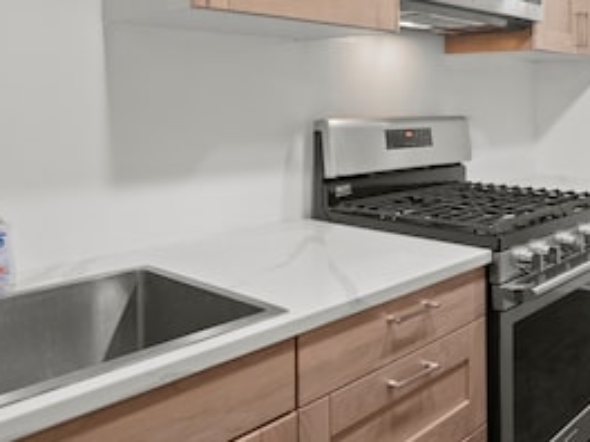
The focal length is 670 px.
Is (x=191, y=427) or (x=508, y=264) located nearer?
(x=191, y=427)

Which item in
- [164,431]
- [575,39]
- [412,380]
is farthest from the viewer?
[575,39]

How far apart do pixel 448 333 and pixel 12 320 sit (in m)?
0.88

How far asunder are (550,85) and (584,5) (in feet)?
1.86

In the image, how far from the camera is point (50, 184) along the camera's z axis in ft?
5.08

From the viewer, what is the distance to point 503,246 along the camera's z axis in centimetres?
160

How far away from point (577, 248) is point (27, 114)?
147 cm

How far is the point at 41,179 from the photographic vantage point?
5.04 ft

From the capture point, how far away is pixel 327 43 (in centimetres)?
206

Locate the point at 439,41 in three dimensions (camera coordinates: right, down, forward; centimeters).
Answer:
(56, -70, 249)

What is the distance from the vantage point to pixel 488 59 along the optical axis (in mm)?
2720

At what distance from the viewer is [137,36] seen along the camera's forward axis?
1637mm

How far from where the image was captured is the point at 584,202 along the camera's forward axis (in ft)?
6.67

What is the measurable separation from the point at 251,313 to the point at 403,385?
374 millimetres

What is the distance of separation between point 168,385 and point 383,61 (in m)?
1.54

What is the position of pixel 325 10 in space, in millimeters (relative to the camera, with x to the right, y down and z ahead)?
(73, -495, 1512)

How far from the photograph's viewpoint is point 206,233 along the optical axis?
1848mm

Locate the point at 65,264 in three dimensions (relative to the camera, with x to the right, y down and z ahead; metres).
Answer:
(-0.50, 0.08, 1.58)

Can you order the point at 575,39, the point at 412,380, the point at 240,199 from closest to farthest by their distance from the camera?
the point at 412,380 → the point at 240,199 → the point at 575,39

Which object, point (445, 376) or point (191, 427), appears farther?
point (445, 376)

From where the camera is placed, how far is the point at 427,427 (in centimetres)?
150

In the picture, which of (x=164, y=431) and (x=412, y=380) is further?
(x=412, y=380)

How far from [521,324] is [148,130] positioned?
1.04 meters
